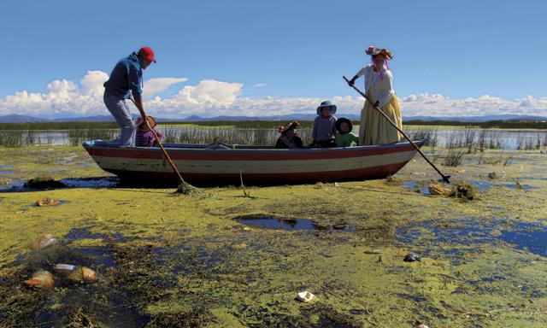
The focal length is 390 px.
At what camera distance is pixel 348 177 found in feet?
22.9

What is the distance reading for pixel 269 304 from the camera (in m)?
2.43

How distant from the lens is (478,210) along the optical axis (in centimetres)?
488

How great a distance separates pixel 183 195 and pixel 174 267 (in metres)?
2.85

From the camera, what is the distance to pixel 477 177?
24.8ft

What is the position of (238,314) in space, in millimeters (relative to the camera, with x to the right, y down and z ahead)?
(-212, 900, 2299)

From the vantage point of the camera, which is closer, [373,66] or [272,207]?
[272,207]

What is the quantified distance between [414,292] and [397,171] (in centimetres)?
516

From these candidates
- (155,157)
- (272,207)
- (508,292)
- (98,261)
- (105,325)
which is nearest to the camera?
(105,325)

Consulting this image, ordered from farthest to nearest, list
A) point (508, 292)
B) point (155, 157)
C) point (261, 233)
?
1. point (155, 157)
2. point (261, 233)
3. point (508, 292)

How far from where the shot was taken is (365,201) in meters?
5.41

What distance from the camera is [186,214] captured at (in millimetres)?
4621

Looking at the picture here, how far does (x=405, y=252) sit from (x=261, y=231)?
4.72 ft

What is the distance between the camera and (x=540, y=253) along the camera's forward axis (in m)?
3.35

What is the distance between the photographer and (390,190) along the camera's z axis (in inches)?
242

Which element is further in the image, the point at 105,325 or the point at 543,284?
the point at 543,284

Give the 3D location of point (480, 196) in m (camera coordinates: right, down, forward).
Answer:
(3.02, 0.48, 5.61)

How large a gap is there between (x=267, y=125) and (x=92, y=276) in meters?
22.9

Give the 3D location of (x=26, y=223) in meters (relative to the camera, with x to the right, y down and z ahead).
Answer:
(-2.66, 0.64, 4.14)

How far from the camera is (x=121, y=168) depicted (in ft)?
20.9

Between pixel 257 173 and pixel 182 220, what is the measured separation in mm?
2312

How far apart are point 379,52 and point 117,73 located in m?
4.19

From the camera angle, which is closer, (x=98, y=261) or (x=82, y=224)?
(x=98, y=261)
